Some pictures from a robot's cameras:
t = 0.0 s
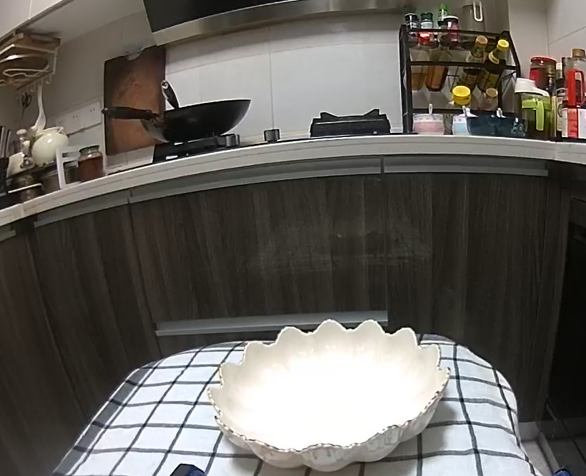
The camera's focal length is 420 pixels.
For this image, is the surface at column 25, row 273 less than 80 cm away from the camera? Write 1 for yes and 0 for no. 0
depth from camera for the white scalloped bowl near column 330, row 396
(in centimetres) 52.9 cm from the camera.
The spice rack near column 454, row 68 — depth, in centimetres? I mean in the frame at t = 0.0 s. The spice rack near column 454, row 68 sits about 114.4 cm away.
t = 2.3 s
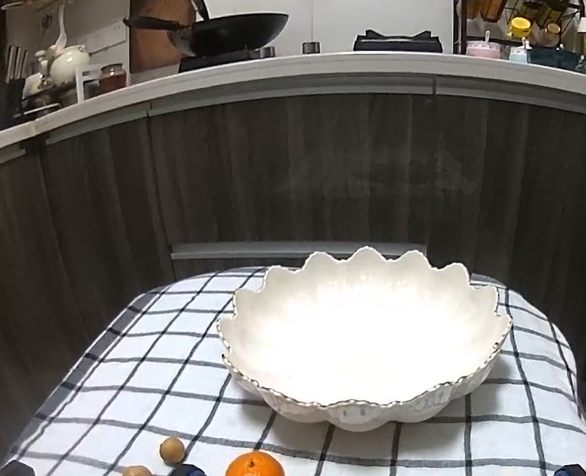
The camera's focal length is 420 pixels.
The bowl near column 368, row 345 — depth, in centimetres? I'd estimate 44.6 cm.
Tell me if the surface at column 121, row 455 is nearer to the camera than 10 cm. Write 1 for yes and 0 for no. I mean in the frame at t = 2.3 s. 0
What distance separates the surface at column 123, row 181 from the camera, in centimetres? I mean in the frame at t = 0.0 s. 94.0 cm from the camera.
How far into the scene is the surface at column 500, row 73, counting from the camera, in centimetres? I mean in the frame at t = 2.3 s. I'd say 65.2 cm.
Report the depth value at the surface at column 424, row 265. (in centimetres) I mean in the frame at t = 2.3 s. 49.1 cm from the camera.
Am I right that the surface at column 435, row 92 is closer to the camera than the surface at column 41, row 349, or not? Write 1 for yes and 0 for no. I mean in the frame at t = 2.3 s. 1
